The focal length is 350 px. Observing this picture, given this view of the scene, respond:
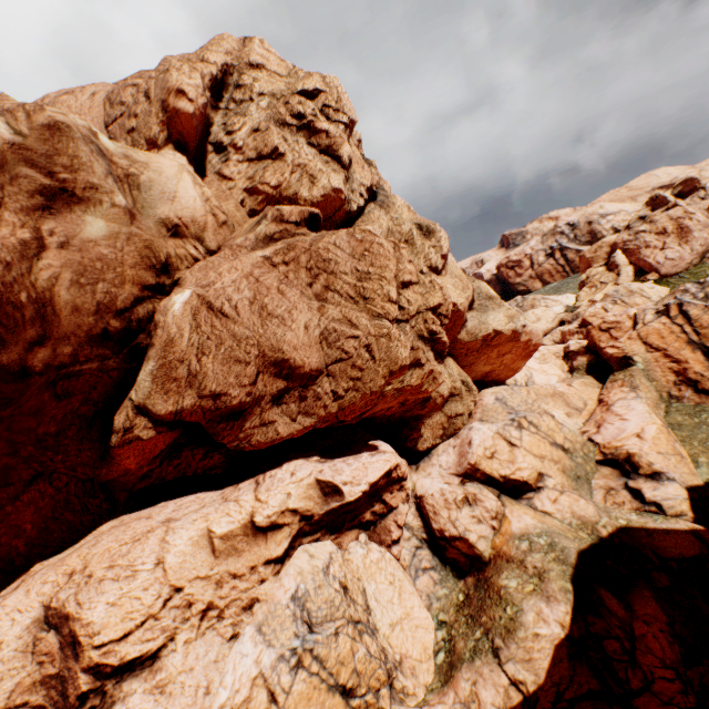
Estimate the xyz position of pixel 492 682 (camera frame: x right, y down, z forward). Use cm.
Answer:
(496, 1182, 1276)

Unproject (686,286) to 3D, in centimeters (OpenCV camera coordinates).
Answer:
(2315, -475, 2473)

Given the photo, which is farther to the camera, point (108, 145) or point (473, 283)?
point (473, 283)

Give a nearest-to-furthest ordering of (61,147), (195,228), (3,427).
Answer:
1. (3,427)
2. (61,147)
3. (195,228)

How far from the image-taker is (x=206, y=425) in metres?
13.1

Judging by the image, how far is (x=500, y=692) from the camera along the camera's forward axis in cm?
1249

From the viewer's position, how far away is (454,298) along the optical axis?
1919cm

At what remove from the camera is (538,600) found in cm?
1338

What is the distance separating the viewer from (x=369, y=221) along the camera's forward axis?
799 inches

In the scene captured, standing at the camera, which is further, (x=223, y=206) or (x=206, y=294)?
(x=223, y=206)

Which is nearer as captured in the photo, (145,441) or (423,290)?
(145,441)

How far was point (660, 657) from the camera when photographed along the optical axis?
1107 cm

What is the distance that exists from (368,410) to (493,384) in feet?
37.8

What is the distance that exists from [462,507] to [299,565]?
8379 mm

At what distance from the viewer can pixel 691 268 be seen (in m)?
32.2

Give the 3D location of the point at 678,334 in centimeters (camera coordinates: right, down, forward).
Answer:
(2112, -134, 2311)

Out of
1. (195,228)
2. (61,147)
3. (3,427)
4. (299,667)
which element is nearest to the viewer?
(3,427)

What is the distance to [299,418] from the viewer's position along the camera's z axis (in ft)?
46.0

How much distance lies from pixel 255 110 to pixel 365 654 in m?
24.6

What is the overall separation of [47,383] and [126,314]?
9.90 ft

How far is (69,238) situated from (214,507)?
9.65m

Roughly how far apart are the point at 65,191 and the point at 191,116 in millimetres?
8014

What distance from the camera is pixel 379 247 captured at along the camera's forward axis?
50.1 ft
